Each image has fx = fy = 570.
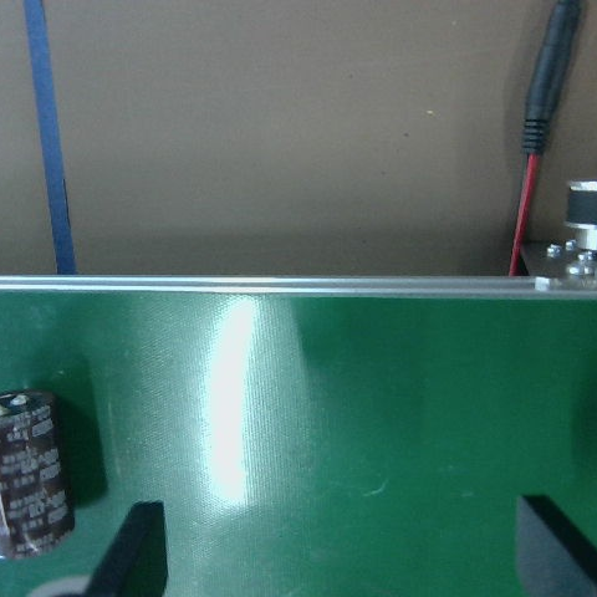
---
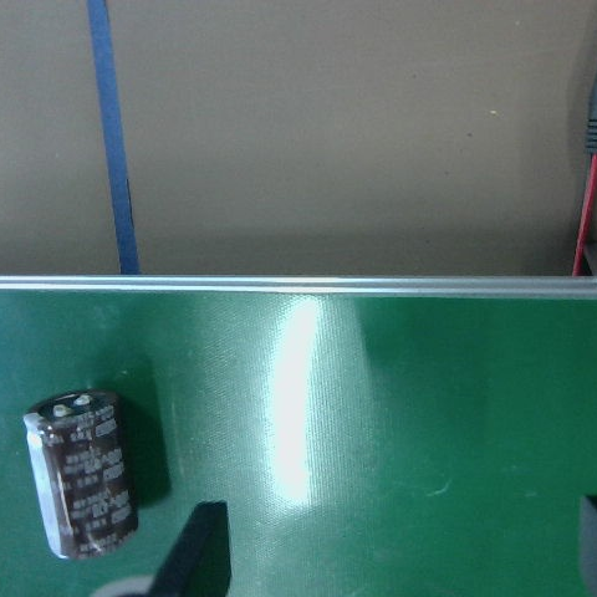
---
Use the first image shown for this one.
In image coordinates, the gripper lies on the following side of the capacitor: right.
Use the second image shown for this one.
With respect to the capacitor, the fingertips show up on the right side of the frame.
